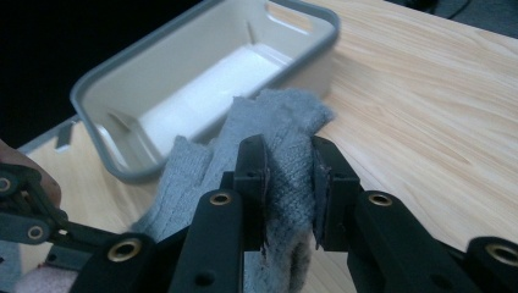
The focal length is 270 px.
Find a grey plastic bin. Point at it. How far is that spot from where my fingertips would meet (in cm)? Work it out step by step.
Where the fingertips would meet: at (279, 161), depth ≈ 11.2 cm
Grey plastic bin: at (225, 51), depth ≈ 41.0 cm
Ahead = object depth - fingertip depth = 41.0 - 11.2 = 29.8 cm
Right of the fingertips ≈ -6.0 cm
Down from the fingertips ≈ -15.2 cm
Straight-line distance = √(ahead² + right² + down²) = √(29.8² + (-6.0)² + (-15.2)²) = 34.0 cm
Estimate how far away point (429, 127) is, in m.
0.275
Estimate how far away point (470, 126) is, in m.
0.265
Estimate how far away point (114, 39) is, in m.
0.615
